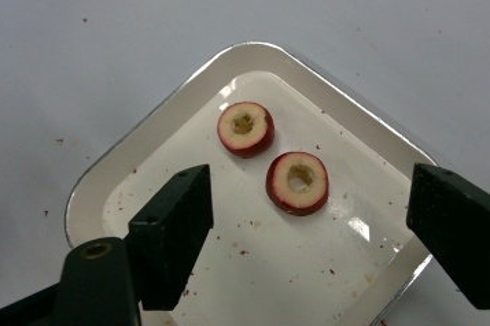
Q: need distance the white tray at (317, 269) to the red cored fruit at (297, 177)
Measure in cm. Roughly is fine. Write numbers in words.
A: four centimetres
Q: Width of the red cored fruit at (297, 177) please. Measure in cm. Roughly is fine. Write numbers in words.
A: three centimetres
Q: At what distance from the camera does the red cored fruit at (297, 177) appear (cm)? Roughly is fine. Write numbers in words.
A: fourteen centimetres
